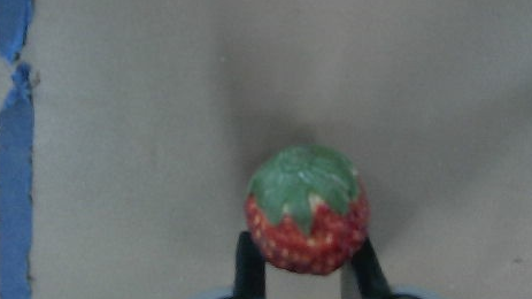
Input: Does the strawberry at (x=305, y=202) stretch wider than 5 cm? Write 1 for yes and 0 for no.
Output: 0
